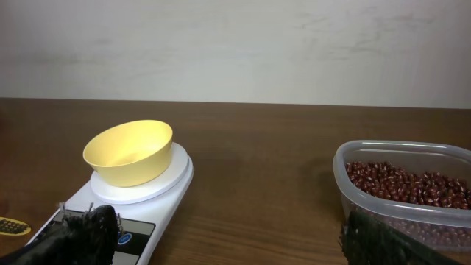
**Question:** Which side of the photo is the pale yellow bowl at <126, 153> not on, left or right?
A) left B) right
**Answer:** B

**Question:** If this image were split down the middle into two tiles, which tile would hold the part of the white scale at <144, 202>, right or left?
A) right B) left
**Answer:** B

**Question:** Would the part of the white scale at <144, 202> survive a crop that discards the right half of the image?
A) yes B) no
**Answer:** A

